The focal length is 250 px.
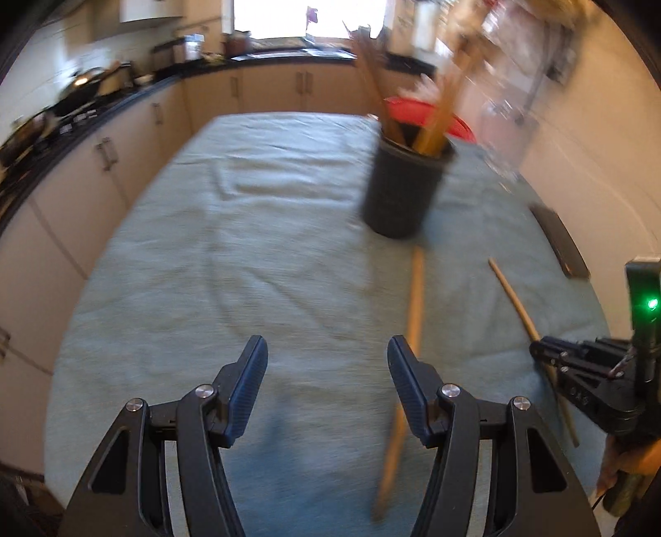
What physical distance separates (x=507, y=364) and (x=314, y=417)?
0.576 feet

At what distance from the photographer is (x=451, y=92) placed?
0.182m

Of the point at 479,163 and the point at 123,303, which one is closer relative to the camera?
the point at 123,303

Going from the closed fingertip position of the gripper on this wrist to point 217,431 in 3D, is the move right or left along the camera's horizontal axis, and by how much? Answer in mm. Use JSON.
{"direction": "left", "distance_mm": 34}

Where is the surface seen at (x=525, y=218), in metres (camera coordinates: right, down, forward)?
(0.327, -0.094, 0.322)

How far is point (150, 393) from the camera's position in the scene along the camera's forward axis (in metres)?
0.142

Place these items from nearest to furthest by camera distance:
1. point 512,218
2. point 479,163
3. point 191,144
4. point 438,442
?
point 438,442, point 512,218, point 191,144, point 479,163

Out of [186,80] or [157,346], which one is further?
[186,80]

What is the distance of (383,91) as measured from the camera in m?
0.167

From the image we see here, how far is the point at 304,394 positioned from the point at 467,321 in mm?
156

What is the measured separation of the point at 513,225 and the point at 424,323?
0.830 feet

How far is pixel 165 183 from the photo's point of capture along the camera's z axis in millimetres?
295

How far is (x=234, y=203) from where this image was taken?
0.893 feet

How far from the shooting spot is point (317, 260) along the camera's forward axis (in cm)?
23.3

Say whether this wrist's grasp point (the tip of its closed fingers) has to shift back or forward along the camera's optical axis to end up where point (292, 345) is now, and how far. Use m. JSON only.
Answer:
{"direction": "forward", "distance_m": 0.052}

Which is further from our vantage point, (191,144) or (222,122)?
(222,122)

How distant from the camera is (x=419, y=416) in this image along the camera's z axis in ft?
0.232

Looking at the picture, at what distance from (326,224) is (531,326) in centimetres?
24.7

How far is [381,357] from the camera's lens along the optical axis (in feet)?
0.597

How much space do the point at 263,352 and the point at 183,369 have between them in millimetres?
96

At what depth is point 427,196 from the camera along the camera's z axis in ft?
0.713

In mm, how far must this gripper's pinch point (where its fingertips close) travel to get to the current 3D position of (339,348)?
58

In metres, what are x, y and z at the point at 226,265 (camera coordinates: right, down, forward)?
(-0.094, -0.009, 0.220)

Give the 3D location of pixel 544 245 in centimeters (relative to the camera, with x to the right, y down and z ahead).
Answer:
(33.8, -4.6, 28.8)

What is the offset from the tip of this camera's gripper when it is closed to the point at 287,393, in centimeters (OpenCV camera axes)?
(-2.8, 4.7, 3.0)

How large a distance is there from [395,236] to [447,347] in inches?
4.88

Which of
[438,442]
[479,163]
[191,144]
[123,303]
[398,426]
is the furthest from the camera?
[479,163]
